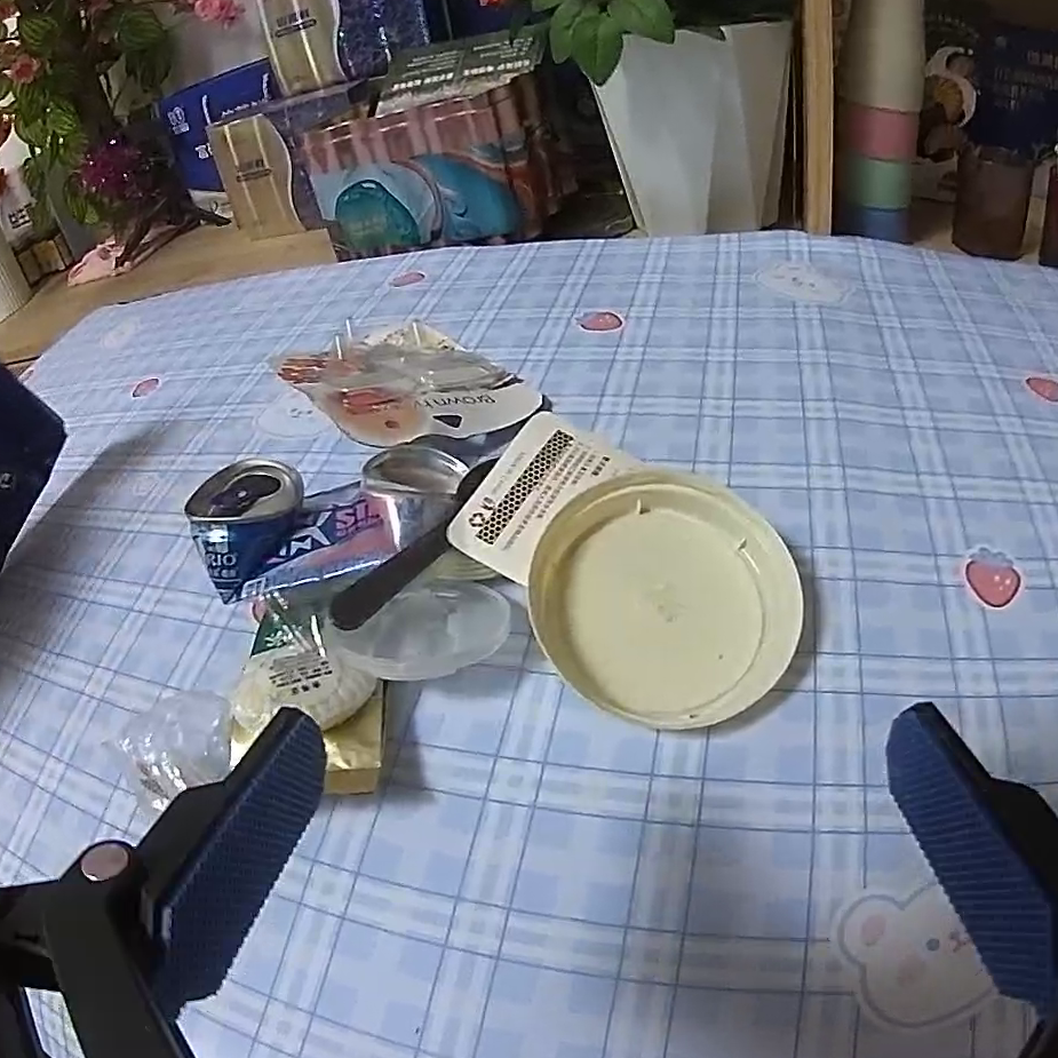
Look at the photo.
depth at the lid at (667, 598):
0.242 metres
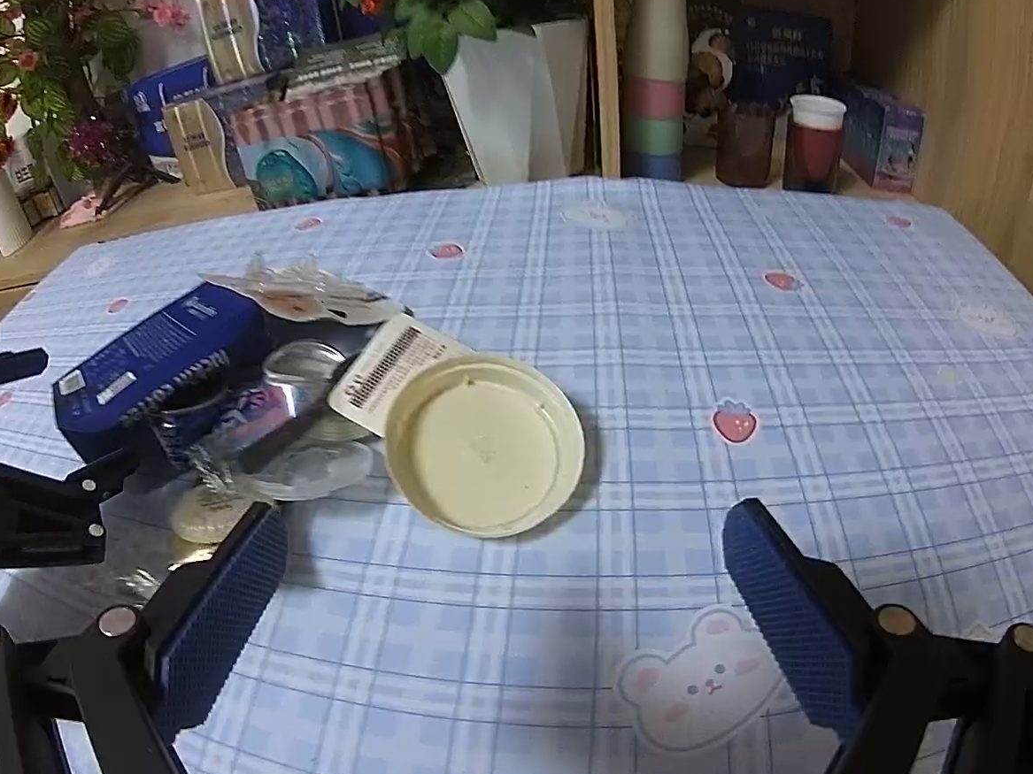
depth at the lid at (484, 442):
0.261 metres
